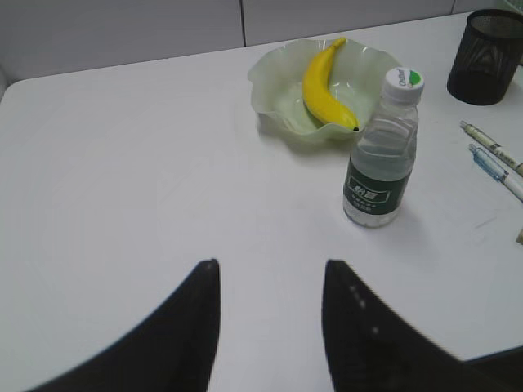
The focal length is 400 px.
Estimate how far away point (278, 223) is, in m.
0.426
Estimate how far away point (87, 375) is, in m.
0.064
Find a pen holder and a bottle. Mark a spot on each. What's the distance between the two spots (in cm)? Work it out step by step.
Pen holder: pixel (485, 57), depth ~ 51.4 cm
Bottle: pixel (381, 163), depth ~ 33.5 cm
Difference across the image ~ 23.3 cm
Depth difference = 51.4 - 33.5 = 17.9 cm
Distance = sqrt(difference across the image**2 + depth difference**2) = sqrt(23.3**2 + 17.9**2) = 29.4 cm
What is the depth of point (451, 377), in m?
0.064
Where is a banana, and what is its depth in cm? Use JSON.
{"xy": [323, 82], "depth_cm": 54.9}
